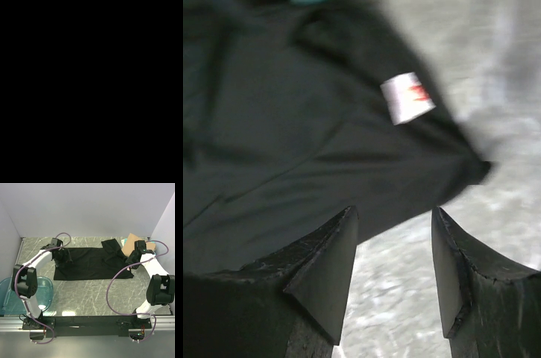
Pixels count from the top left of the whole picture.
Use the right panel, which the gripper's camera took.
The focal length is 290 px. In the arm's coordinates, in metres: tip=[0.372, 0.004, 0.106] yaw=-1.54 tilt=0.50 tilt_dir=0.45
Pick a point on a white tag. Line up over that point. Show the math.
White tag: at (407, 97)
Going straight down, the gripper lands at: (424, 153)
Gap right in the picture ≈ -0.013 m
Gap up in the picture ≈ 0.043 m
Picture right, in the arm's axes = (cos(yaw), sin(yaw)) = (cos(-1.54), sin(-1.54)) = (0.031, -1.000)
Picture up, in the arm's axes = (-sin(yaw), cos(yaw)) = (1.000, 0.031)
Move = gap right * picture right + gap up * picture up = -0.013 * (0.031, -1.000) + 0.043 * (1.000, 0.031) = (0.043, 0.014) m
Target = tip + move = (0.372, 0.004) + (0.043, 0.014) = (0.415, 0.018) m
Length of the move = sqrt(0.043^2 + 0.014^2) = 0.045 m
Lined up to begin with (within 0.02 m)? 0.045 >= 0.02, so no
